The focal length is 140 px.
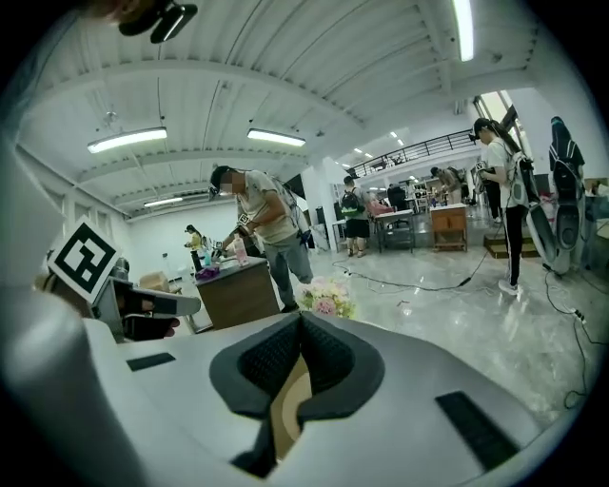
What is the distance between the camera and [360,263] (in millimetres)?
2399

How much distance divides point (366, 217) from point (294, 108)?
2.285 meters

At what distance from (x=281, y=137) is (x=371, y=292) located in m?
2.732

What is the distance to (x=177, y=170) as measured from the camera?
98.89 inches

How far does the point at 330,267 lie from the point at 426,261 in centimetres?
158.7

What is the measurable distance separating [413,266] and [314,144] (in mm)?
3348

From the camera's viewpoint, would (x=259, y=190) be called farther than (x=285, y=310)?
No

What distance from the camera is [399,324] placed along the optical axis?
3.009 feet

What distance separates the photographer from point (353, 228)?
268.4 centimetres

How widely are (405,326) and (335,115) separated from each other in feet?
9.933

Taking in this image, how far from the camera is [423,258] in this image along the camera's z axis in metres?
1.871

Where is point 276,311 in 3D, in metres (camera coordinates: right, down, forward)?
(-0.196, 0.526, 1.002)

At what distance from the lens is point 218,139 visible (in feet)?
6.835

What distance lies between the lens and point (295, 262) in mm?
1253

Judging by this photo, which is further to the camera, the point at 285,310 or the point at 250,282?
the point at 285,310

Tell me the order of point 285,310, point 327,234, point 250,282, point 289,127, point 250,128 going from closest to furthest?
point 250,282
point 285,310
point 250,128
point 289,127
point 327,234

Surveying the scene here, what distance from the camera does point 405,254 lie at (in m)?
2.229

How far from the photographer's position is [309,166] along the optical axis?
4033 millimetres

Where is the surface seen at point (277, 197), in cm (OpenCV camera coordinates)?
(-19.7, -34.3, 108.4)

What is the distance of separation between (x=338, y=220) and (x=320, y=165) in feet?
5.143

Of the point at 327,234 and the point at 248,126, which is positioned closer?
the point at 248,126

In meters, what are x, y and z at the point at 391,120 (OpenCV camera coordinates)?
(1.791, -2.440, 2.099)

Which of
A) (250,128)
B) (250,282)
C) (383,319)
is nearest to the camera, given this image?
(250,282)
